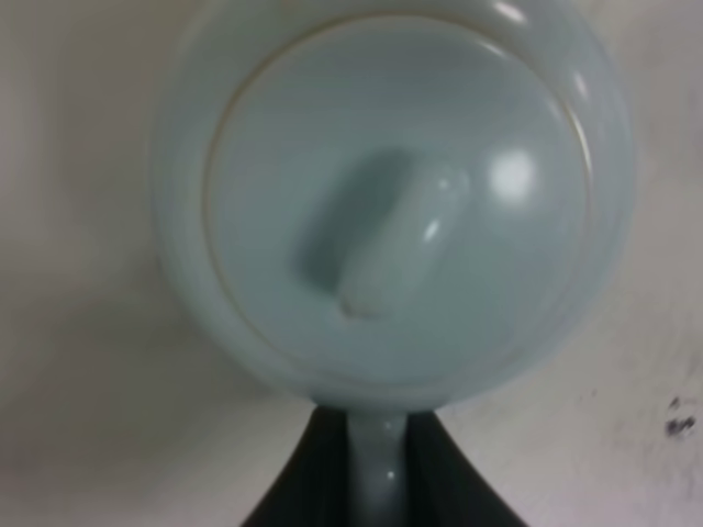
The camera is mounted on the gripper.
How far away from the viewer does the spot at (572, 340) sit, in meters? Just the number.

0.184

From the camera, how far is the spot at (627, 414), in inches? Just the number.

7.3

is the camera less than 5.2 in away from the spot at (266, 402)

no

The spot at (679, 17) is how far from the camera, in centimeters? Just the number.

19.5

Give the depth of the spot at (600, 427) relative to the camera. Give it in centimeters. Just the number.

18.4

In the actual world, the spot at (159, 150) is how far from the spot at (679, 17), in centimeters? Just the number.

15.1

